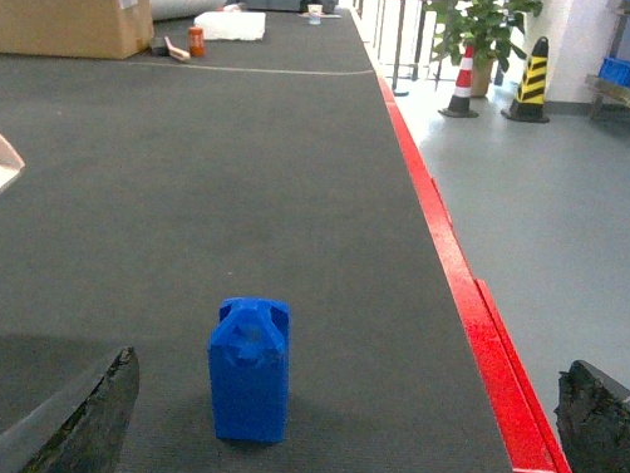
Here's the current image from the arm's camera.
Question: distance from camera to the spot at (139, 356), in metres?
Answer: roughly 0.396 m

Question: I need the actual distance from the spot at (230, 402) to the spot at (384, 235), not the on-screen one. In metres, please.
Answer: roughly 0.332 m

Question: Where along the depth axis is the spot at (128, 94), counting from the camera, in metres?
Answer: roughly 1.101 m

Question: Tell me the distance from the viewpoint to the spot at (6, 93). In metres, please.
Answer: roughly 1.062 m

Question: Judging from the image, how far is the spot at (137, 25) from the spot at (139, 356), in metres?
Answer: roughly 1.396 m

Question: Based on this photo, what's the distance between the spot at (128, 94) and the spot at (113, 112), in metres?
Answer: roughly 0.133 m

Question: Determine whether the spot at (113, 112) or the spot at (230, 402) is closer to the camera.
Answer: the spot at (230, 402)

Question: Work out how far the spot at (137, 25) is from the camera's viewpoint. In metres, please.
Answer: roughly 1.507 m

